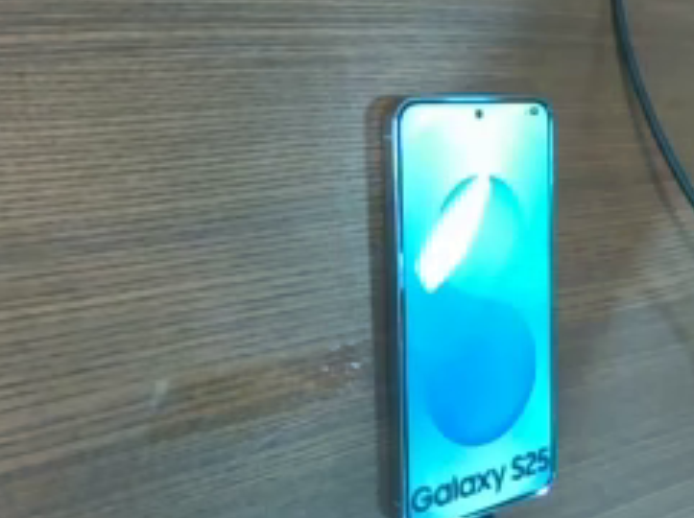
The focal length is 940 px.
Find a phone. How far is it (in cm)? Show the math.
Pixel: (467, 142)
Edges: (469, 98), (474, 515)
Size in the image = sqrt((474 - 469)^2 + (515 - 98)^2) = 417 px
Real size: about 14.6 cm
Depth = focal length * real size / size in the image = 940 * 14.6 / 417 = 32.9 cm
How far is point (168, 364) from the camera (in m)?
0.263
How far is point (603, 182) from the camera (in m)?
0.375
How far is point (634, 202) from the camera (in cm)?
38.7
